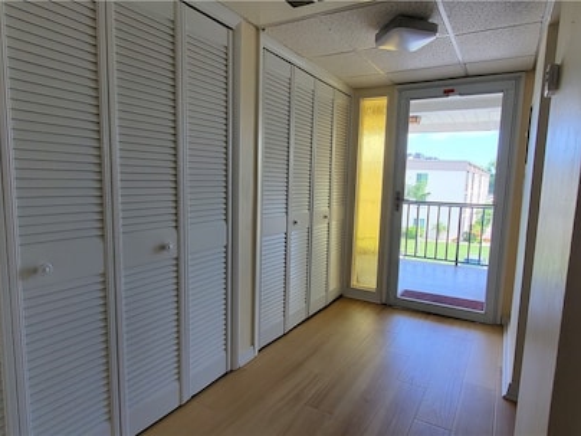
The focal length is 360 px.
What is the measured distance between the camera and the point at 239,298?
7.32 ft

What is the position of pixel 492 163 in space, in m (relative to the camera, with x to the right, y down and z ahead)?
(1.72, -0.46, 3.07)

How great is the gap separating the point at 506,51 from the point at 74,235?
2.75 meters

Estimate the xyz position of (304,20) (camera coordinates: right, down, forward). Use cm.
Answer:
(7, -112, 203)

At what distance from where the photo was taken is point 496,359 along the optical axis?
2.49m

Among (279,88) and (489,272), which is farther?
(489,272)

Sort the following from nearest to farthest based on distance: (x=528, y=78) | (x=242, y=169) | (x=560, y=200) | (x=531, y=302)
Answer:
(x=560, y=200)
(x=531, y=302)
(x=242, y=169)
(x=528, y=78)

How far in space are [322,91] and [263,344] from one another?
6.75 ft

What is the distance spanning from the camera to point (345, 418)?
72.1 inches

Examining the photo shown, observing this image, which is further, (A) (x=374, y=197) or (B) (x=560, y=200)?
(A) (x=374, y=197)

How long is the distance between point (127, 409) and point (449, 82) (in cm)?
323

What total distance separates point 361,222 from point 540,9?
2.19 meters

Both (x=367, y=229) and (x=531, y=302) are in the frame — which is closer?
(x=531, y=302)

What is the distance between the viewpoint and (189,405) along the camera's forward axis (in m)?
1.88

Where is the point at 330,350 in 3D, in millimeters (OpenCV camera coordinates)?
(279, 946, 2553)

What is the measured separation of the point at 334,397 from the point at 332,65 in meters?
2.33

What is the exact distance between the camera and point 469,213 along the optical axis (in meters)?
4.69

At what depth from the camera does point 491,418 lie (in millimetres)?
1866

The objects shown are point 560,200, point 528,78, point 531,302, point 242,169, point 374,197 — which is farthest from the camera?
point 374,197

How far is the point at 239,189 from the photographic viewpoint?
7.02 feet

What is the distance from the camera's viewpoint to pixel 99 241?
143 centimetres

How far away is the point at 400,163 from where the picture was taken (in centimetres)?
329

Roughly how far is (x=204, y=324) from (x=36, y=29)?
4.99 feet
